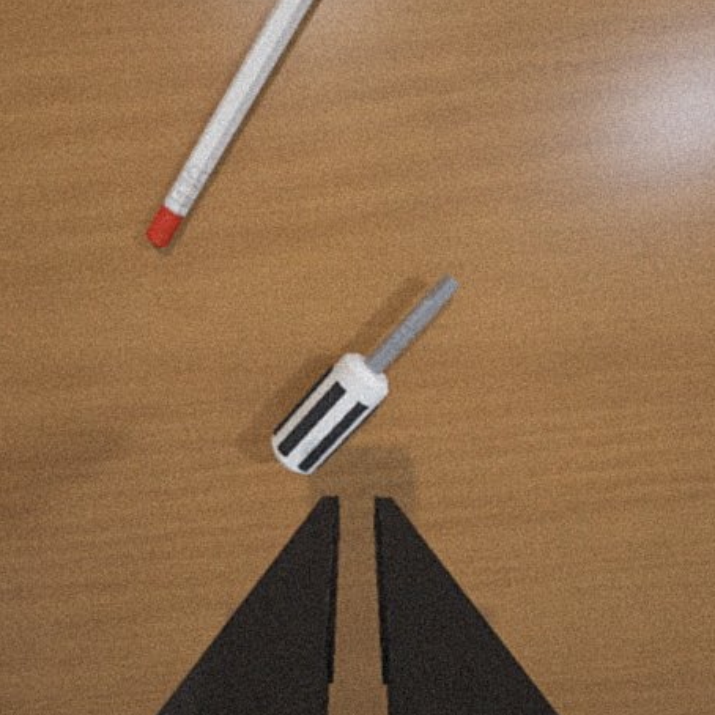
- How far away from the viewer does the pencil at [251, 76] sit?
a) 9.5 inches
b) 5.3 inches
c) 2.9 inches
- b
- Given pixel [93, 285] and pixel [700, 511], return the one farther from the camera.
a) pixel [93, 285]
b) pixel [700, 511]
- b
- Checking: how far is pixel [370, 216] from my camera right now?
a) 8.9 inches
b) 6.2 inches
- b
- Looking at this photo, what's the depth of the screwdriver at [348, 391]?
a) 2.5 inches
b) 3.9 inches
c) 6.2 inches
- c
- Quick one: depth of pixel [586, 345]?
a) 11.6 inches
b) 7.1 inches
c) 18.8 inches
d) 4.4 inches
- b
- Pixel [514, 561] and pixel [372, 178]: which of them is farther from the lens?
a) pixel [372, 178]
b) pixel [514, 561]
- b
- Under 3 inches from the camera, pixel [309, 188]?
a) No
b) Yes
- a
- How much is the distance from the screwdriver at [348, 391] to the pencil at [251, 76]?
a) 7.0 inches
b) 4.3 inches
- b
